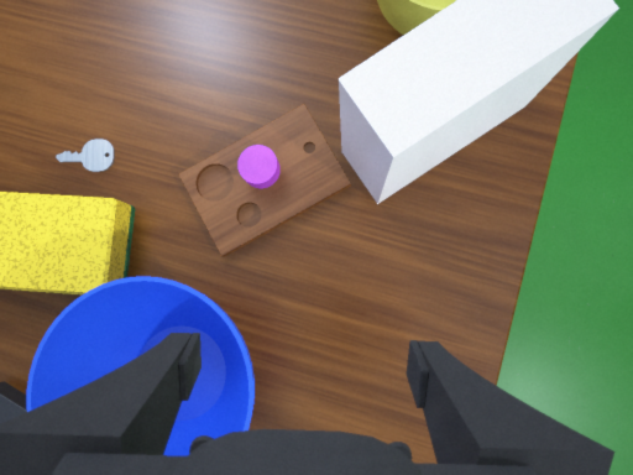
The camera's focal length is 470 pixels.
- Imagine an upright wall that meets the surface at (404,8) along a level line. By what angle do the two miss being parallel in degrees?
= 3
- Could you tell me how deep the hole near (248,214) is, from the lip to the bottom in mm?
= 6
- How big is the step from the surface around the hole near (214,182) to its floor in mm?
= 5
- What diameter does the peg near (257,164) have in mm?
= 29
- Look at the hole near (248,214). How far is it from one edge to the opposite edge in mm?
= 19
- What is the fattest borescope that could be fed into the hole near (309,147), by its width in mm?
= 9
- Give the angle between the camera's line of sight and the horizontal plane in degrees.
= 82
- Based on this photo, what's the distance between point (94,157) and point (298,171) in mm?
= 166
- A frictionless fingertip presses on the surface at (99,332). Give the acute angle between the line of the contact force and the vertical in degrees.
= 64
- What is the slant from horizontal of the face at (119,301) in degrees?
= 69
